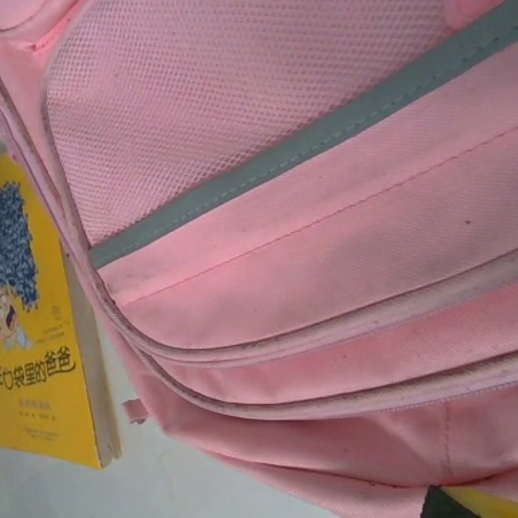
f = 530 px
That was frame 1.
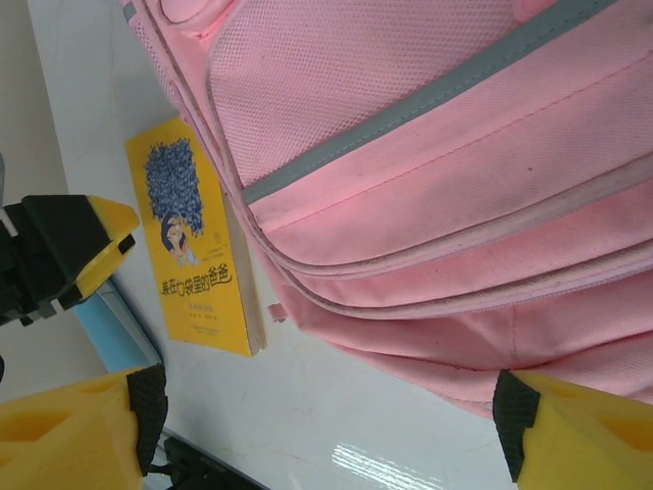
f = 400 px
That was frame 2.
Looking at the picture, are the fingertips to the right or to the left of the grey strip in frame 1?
left
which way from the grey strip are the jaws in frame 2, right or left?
left
